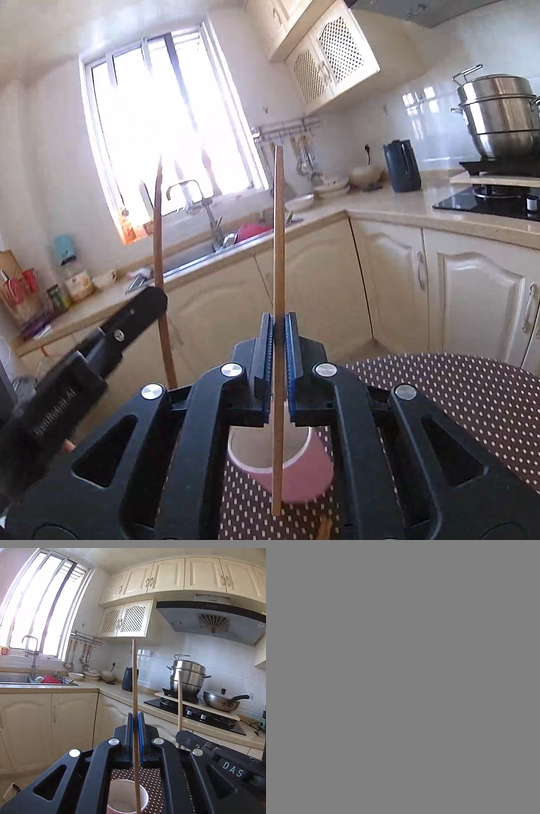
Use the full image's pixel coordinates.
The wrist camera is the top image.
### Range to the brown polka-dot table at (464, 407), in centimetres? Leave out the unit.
21.0

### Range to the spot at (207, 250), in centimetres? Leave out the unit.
131.5

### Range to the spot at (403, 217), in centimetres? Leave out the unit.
70.2

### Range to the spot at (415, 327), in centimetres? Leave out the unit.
85.9

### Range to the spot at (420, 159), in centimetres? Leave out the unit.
110.4

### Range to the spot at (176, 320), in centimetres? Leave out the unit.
91.3

